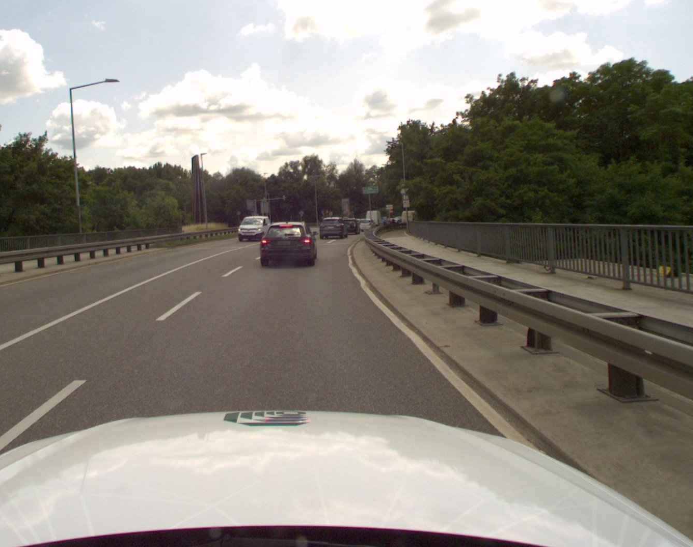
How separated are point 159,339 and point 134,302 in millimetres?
3340

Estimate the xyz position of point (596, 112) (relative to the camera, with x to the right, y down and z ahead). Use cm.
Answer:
(2535, -1686, 5657)

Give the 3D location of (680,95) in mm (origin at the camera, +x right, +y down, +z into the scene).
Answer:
(32559, -17868, 55667)

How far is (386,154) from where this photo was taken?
66.3 m

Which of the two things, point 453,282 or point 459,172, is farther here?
point 459,172

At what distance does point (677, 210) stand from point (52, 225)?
43.6 metres

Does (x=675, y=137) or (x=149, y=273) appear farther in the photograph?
(x=675, y=137)

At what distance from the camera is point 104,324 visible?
7.19 m

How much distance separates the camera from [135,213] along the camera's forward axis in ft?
110

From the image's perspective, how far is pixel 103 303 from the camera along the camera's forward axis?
8.98 m

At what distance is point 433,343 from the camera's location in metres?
6.28

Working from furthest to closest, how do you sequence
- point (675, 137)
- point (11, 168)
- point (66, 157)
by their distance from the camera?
point (675, 137) → point (66, 157) → point (11, 168)

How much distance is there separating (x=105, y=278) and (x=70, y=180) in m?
18.0

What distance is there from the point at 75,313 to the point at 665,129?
59.8 metres

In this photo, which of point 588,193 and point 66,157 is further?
point 588,193

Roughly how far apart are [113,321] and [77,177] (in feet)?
65.1

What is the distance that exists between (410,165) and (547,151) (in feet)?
39.9

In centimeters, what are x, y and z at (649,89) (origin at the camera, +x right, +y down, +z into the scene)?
(2791, -1742, 5195)

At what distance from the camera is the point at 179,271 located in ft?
48.5

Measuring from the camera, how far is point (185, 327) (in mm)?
6957

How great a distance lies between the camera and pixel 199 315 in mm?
7930

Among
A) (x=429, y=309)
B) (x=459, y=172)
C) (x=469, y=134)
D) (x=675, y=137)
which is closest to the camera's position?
(x=429, y=309)

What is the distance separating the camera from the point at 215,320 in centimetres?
756
